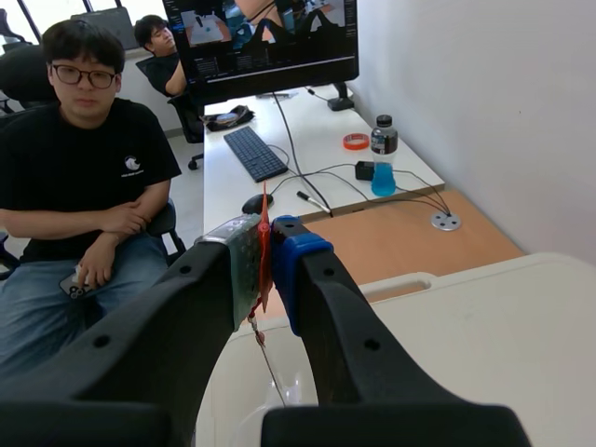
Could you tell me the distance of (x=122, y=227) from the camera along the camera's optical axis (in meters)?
1.107

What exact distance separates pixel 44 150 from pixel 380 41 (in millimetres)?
1151

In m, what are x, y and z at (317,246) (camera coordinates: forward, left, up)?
(0.103, -0.004, -0.007)

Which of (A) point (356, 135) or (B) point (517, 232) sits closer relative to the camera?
(B) point (517, 232)

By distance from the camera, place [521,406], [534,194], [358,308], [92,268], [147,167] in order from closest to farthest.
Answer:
[358,308]
[521,406]
[534,194]
[92,268]
[147,167]

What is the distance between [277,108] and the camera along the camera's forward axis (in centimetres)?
162.7

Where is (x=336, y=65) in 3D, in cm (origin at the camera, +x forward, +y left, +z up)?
(128.3, -11.8, 55.1)

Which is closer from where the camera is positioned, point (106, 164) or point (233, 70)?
point (106, 164)

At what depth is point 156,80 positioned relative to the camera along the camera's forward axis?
2.432 metres

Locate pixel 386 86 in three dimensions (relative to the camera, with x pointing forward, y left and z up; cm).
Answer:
(135.0, -31.1, 50.4)

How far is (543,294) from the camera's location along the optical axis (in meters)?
0.465

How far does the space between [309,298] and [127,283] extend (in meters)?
1.144

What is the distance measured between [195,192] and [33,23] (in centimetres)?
187.2

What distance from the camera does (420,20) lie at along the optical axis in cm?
102.7

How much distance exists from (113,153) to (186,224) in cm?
117.9

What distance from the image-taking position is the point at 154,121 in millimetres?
1171

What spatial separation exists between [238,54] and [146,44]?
178.5 cm

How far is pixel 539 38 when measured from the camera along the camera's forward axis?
0.652m

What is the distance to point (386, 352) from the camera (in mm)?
63

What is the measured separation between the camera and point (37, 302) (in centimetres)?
104.1

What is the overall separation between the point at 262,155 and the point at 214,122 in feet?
1.290

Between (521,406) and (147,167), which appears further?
(147,167)

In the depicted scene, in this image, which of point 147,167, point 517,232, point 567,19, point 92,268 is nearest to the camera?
point 567,19
